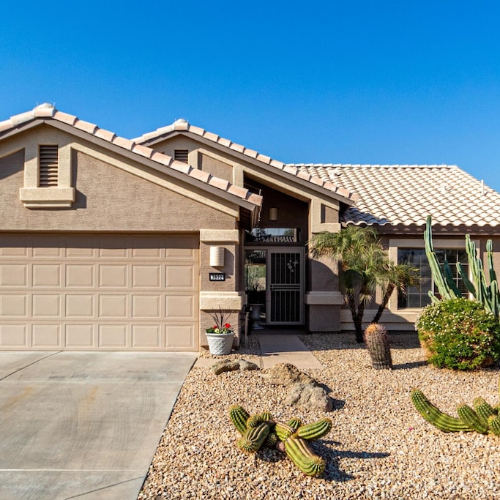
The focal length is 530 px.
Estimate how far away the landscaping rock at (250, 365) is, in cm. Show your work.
Edge pixels: (239, 368), (260, 367)
Real size ≈ 32.9 cm
Size in the image = √((260 − 239)² + (368 − 367)²) = 21 px
Depth = focal length × real size ÷ size in the image = 530 × 32.9 ÷ 21 = 830.3 cm
